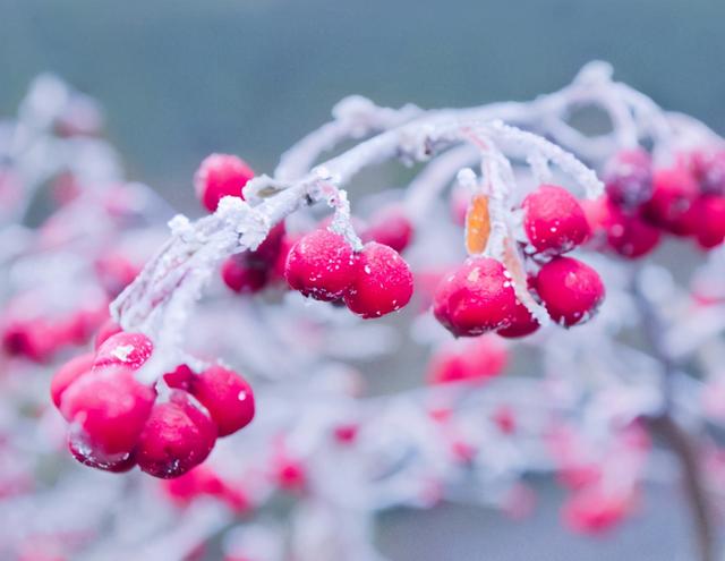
### Give me the longest visible dimension of the berry cluster @ x=146, y=409. Tell me briefly.
close to 2.1 cm

### Which object has the greater depth, the orange leaf fragment @ x=477, y=224 or the berry cluster @ x=146, y=409? Answer in a sentence.
My answer is the orange leaf fragment.

